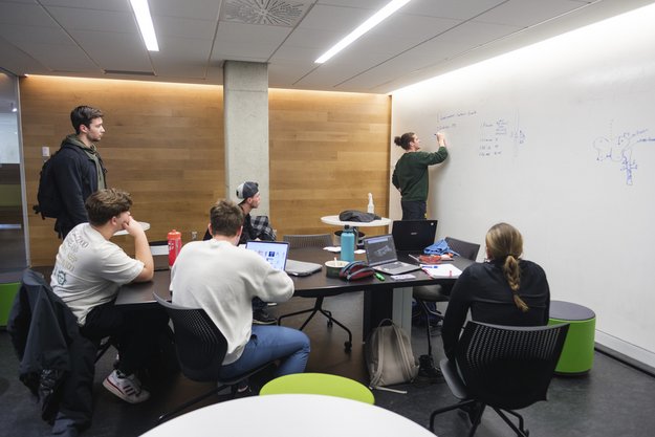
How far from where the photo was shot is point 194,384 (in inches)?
117

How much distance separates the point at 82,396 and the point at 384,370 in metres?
1.77

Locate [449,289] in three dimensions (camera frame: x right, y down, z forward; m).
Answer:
(0.92, 0.54, 3.39)

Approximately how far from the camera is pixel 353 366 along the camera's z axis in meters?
3.24

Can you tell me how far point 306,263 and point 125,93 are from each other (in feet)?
14.9

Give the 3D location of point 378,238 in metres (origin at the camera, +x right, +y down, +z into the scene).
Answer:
(0.35, 0.13, 3.02)

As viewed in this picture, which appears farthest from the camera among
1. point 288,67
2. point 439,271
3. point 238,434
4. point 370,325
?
point 288,67

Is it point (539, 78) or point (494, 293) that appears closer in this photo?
point (494, 293)

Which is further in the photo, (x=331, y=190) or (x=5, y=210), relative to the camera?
(x=331, y=190)

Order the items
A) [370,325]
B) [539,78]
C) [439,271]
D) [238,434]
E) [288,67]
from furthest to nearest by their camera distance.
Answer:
[288,67] > [539,78] > [370,325] > [439,271] > [238,434]

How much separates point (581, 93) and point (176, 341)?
11.9 feet

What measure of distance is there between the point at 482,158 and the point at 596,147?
1374 mm

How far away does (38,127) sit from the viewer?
5.89 metres

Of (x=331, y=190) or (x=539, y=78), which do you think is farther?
(x=331, y=190)

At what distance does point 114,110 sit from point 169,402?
184 inches

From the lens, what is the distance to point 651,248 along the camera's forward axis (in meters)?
3.17

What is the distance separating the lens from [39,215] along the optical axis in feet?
20.0

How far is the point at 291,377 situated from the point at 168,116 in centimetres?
533

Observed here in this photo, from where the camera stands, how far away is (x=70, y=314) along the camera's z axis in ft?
7.29

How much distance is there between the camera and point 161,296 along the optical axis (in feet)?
7.75

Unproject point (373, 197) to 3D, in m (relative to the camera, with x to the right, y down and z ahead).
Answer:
(0.75, -0.34, 7.23)

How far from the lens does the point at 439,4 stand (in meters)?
3.02

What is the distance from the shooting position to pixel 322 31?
12.2 feet
